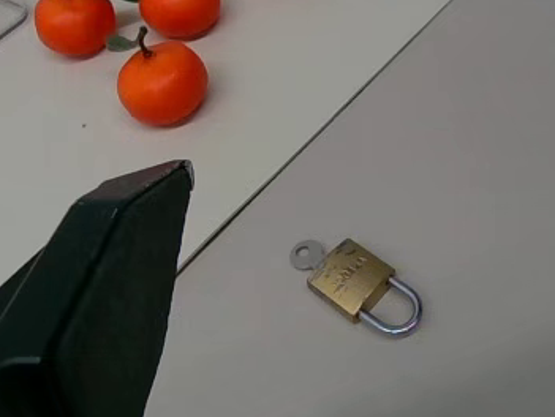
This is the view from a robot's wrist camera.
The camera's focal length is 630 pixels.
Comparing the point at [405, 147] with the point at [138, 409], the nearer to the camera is the point at [138, 409].
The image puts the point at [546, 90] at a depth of 10.4 inches.
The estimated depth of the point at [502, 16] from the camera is 11.9 inches.
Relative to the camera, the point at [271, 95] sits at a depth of 11.6 inches.
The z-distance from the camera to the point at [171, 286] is 3.7 inches.
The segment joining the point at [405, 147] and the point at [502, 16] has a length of 4.0 inches.
